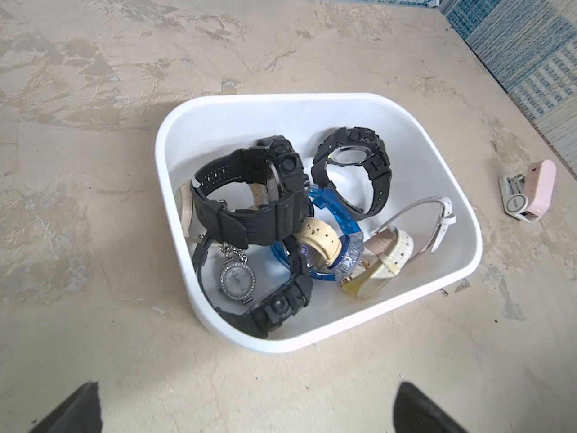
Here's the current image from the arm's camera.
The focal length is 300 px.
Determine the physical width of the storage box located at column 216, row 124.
164 mm, roughly.
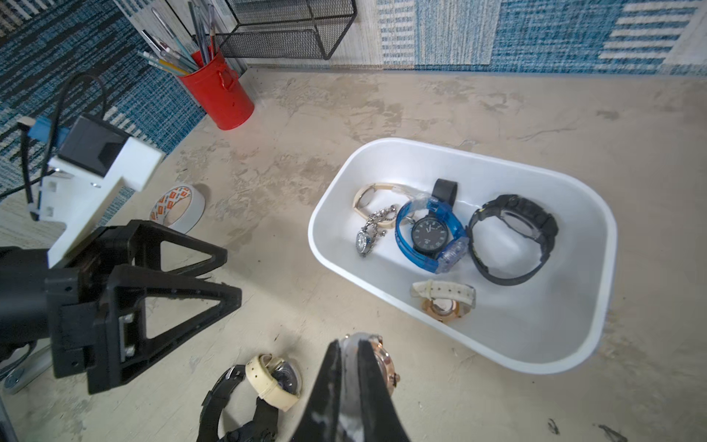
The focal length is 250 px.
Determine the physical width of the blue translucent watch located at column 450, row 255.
78 mm, roughly.
